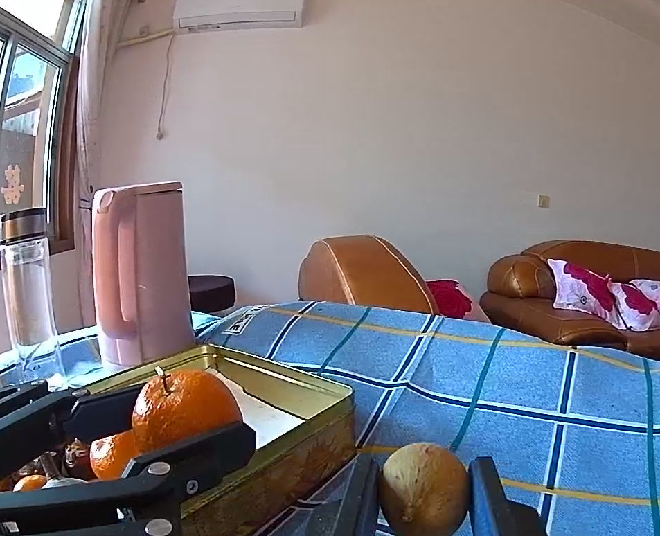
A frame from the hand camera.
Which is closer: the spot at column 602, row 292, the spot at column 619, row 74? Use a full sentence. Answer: The spot at column 602, row 292 and the spot at column 619, row 74 differ in depth, and the closer of them is the spot at column 602, row 292.
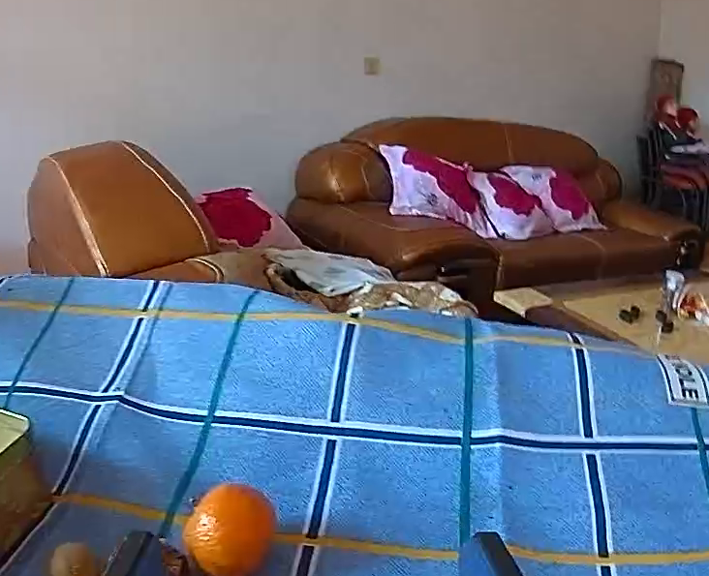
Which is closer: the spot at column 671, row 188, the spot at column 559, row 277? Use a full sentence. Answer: The spot at column 671, row 188 and the spot at column 559, row 277 differ in depth, and the closer of them is the spot at column 559, row 277.
